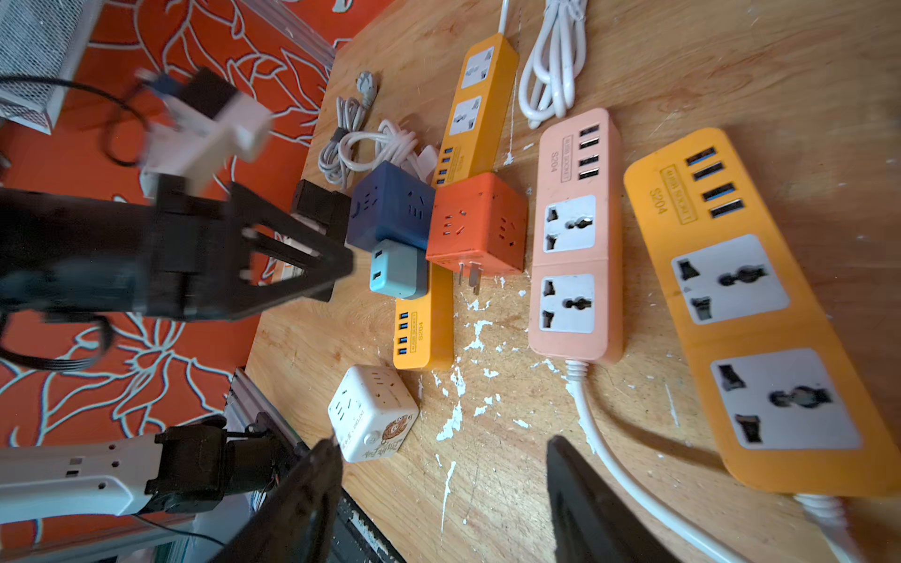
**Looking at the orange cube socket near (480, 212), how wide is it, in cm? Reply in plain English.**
The orange cube socket near (480, 212) is roughly 7.7cm across.

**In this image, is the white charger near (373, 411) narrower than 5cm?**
no

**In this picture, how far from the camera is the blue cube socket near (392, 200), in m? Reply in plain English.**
In this image, the depth of the blue cube socket near (392, 200) is roughly 0.264m.

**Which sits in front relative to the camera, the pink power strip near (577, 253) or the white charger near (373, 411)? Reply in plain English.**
Of the pink power strip near (577, 253) and the white charger near (373, 411), the lower depth value goes to the pink power strip.

